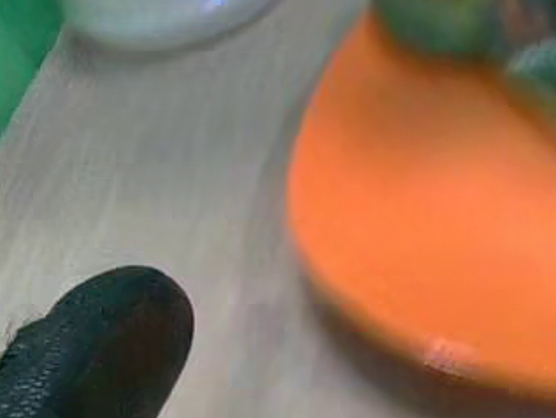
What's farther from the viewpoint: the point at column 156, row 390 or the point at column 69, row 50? My answer is the point at column 69, row 50.
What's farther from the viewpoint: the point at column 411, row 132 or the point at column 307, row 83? My answer is the point at column 307, row 83.
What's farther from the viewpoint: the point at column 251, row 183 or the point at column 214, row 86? My answer is the point at column 214, row 86.
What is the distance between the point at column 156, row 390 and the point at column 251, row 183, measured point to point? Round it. Straight line: 6 inches.
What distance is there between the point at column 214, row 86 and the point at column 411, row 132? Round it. Approximately 4 inches.
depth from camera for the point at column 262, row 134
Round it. Maybe 11 inches.
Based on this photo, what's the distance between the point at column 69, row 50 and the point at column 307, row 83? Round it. The distance is about 5 inches.
